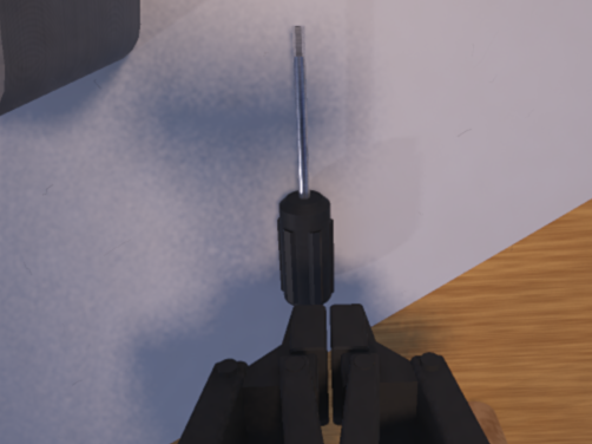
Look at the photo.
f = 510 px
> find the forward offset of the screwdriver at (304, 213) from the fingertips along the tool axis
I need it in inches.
I'd say 2.1 inches.
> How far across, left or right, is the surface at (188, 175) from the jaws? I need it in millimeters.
About 54 millimeters to the left.
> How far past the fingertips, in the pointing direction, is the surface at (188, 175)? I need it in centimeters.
Around 7.2 centimeters forward.
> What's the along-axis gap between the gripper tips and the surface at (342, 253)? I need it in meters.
Around 0.072 meters to go.
